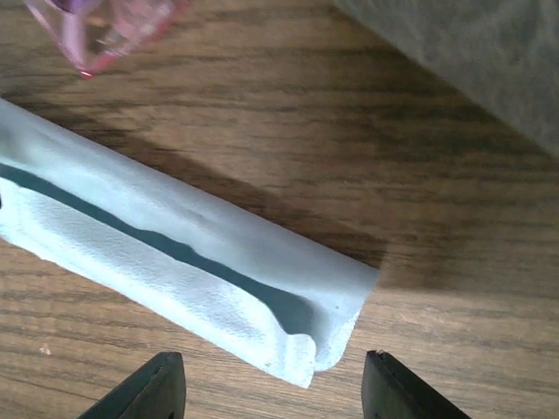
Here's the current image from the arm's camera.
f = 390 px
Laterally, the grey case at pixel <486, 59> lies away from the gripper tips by 1.0 inches to the right.
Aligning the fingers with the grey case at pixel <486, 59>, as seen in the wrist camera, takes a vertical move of 2.8 inches up.
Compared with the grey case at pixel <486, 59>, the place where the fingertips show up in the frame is lower.
